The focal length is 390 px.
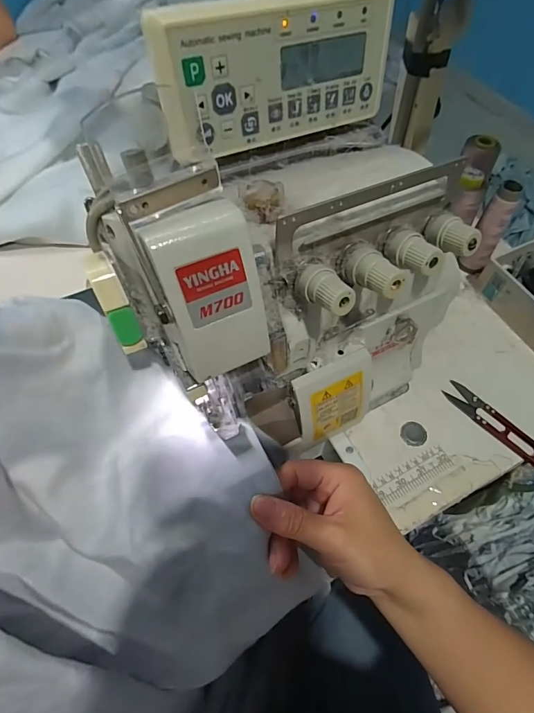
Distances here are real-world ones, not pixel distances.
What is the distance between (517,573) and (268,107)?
82.5 centimetres

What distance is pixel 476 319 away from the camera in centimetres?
46.6

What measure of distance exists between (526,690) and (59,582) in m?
0.35

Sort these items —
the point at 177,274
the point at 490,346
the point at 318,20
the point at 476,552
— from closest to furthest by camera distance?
the point at 177,274, the point at 318,20, the point at 490,346, the point at 476,552

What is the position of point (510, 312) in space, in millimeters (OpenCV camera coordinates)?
(290, -51, 451)

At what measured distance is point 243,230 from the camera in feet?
0.62

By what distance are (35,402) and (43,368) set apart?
1.9cm

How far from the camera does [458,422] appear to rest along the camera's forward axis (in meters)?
0.39

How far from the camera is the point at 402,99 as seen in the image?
0.55 m

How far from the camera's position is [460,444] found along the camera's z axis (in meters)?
0.38

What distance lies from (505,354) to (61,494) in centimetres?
45.1

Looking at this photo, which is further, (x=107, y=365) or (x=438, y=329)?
(x=438, y=329)

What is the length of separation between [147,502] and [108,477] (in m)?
0.03

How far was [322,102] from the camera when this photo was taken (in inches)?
10.59

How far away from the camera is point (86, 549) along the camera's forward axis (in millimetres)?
231

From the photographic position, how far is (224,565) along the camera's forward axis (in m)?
0.26

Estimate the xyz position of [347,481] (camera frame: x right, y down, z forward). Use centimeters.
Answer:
(5.7, 8.8, 26.2)

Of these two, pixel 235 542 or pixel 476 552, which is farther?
pixel 476 552

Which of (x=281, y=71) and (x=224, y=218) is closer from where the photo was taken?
(x=224, y=218)

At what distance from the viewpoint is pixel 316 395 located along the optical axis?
1.002 ft

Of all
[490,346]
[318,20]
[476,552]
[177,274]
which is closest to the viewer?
[177,274]

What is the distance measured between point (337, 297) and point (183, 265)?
0.267 ft

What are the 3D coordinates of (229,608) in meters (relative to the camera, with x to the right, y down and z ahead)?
(-0.027, 0.187, 0.274)
